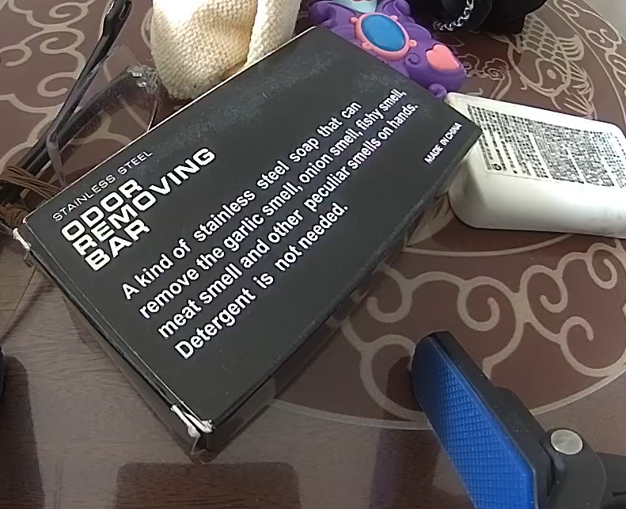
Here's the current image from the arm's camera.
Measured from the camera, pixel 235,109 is 110mm away.
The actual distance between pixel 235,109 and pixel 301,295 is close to 48mm.
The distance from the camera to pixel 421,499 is 108mm.
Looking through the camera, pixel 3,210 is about 110mm away.
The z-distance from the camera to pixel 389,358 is 124mm.
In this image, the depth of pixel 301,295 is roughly 91mm.
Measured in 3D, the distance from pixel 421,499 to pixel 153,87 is 153mm.
